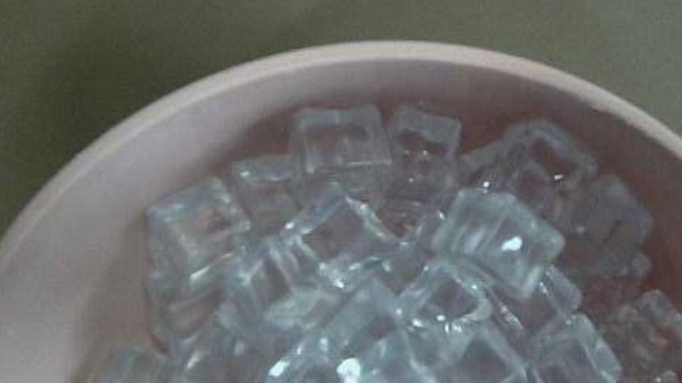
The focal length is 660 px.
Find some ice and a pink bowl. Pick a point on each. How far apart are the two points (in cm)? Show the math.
Ice: at (490, 227), depth ~ 16.5 cm
Pink bowl: at (58, 294), depth ~ 16.6 cm
Difference in the image plane ~ 11.0 cm
Depth difference = 16.6 - 16.5 = 0.1 cm
Distance = sqrt(difference in the image plane**2 + depth difference**2) = sqrt(11.0**2 + 0.1**2) = 11.0 cm
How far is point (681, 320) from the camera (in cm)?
19.2
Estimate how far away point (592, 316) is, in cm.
19.5
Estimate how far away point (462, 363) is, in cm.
17.7
